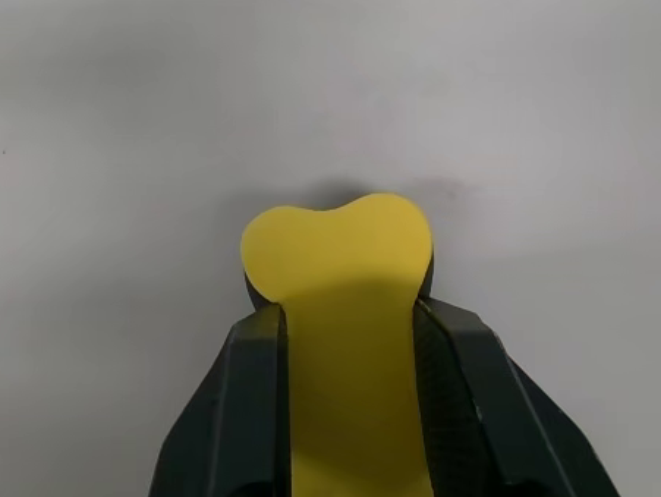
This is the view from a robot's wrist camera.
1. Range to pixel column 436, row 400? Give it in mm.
I'd say 81 millimeters.
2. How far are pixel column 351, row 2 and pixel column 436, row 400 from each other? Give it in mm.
Close to 89 millimeters.
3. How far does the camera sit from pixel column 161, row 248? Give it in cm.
Somewhere near 11.4 centimeters.
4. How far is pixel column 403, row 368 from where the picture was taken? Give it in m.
Depth: 0.092 meters.
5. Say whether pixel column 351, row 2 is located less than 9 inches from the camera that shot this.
Yes
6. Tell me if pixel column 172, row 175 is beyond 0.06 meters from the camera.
Yes
